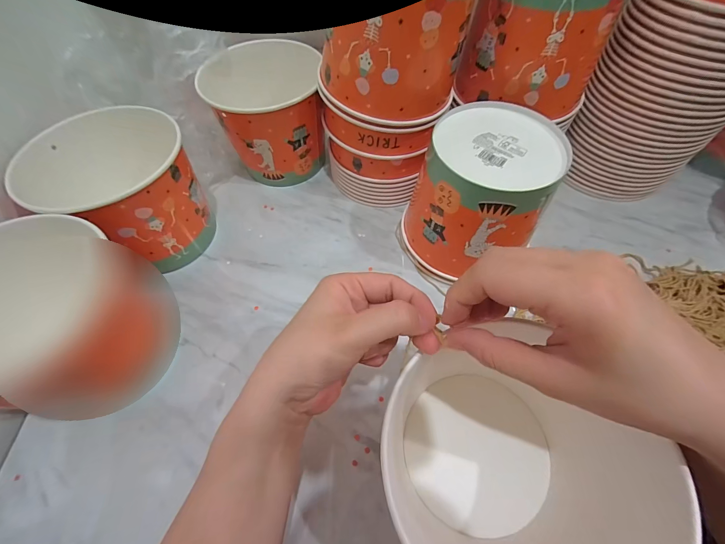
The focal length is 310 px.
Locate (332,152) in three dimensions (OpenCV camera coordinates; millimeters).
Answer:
(-42, -166, 436)

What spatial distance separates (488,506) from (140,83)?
0.63 metres

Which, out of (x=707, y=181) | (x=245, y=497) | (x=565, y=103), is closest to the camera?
(x=245, y=497)

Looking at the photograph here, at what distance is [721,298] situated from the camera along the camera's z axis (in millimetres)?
354

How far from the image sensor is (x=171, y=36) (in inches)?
14.69

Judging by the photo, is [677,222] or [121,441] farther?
[677,222]

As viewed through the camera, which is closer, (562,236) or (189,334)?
(189,334)

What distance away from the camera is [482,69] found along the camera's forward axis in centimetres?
35.6

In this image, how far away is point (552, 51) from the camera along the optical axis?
1.023 ft

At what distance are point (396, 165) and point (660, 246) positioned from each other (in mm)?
364

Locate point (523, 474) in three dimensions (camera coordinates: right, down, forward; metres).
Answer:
(0.143, 0.180, 0.279)

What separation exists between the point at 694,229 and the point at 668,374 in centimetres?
45.0

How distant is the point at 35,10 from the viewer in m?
0.34

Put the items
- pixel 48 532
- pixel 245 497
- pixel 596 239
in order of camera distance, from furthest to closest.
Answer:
pixel 596 239, pixel 48 532, pixel 245 497

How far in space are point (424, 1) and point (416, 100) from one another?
0.08m

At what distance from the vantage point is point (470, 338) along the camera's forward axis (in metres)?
0.19

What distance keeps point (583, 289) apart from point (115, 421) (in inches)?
16.46

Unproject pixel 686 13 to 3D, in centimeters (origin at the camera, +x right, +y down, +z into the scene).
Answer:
(30.6, -24.5, 29.7)

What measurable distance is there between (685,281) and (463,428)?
1.045ft

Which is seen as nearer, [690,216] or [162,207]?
[162,207]

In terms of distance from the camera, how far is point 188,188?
358 mm

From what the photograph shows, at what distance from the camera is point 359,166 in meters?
0.41

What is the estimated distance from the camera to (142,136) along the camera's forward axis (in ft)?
1.32
